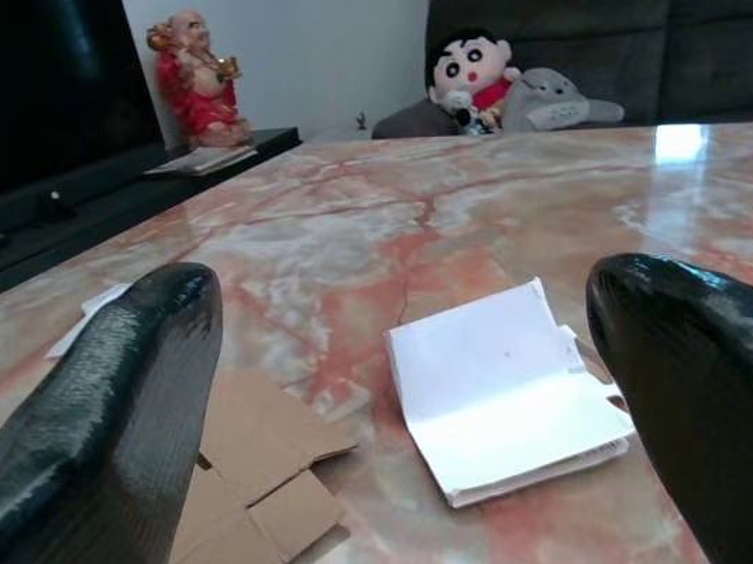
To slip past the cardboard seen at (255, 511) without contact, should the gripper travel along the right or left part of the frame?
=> Right
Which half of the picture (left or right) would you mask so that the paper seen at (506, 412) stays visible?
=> Left
